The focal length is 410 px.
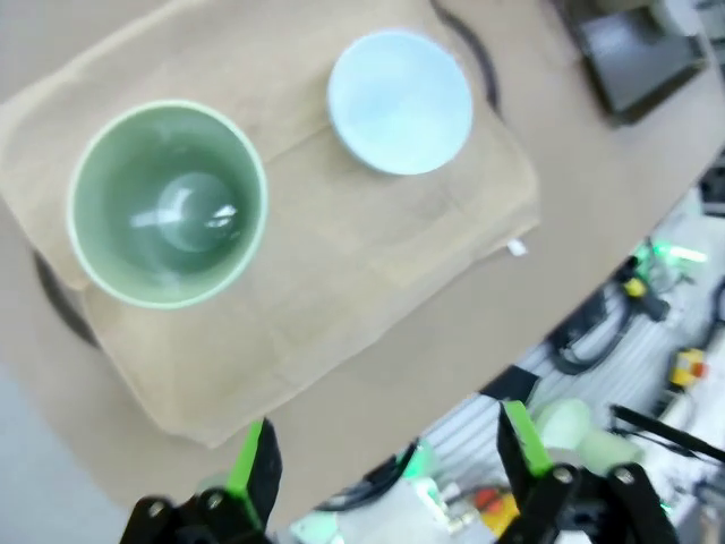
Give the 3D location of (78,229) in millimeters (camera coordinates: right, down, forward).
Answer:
(-118, -20, 143)

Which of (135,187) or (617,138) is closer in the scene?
(135,187)

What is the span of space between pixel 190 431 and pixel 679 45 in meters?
0.869

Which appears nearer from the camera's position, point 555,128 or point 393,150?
point 393,150

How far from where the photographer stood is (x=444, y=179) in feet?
1.160

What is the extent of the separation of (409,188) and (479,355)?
186mm

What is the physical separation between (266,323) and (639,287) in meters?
0.654

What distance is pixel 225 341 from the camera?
0.312 metres

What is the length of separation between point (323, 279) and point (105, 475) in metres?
0.282

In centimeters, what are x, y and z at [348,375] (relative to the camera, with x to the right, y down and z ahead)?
(-1.2, 8.9, 36.6)

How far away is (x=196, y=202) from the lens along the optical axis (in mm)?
297

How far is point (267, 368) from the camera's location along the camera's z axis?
31.8cm

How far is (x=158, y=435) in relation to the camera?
0.317 metres

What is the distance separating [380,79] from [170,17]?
0.176 m

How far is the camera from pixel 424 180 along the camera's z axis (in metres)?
0.350

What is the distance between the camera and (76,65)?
23.8 cm

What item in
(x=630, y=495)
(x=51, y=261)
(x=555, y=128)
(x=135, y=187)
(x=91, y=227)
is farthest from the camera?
(x=555, y=128)

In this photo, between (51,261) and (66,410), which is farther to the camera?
(66,410)

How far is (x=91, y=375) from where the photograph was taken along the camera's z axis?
29.3 cm

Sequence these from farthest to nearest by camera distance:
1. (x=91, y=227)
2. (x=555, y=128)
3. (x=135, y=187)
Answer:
(x=555, y=128), (x=135, y=187), (x=91, y=227)

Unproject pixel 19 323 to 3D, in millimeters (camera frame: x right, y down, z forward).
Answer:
(-296, 40, 266)

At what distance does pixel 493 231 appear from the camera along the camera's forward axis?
1.210 ft

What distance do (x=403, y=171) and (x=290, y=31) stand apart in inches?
6.12
